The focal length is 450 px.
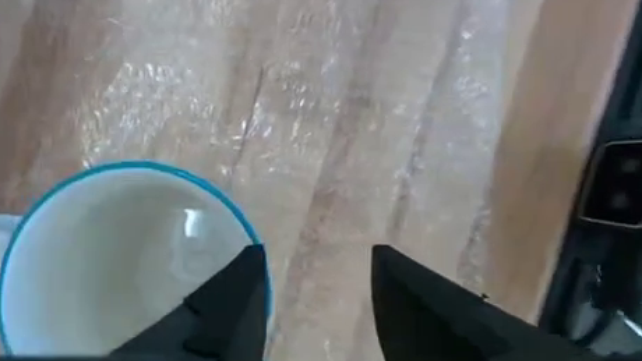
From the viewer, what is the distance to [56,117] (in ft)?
0.78

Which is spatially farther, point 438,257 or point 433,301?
point 438,257

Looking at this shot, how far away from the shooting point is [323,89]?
0.824 ft

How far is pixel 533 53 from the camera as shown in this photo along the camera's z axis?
0.859 feet

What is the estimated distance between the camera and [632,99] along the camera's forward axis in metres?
0.27

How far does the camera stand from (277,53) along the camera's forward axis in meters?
0.25

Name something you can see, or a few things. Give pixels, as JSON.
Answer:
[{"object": "mug", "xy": [110, 257]}]

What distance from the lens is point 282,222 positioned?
0.25m

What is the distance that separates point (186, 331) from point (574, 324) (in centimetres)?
26.2

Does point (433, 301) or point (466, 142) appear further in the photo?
point (466, 142)

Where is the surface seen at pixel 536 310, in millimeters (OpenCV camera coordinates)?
(120, 73, 261)

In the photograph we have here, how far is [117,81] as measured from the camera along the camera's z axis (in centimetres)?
24.0

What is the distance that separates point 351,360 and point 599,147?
0.593 ft

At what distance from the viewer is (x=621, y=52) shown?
10.48 inches

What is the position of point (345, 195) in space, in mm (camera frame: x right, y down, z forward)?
(13, 9, 251)

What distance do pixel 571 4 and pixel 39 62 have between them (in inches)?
11.65

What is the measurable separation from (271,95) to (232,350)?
0.656ft
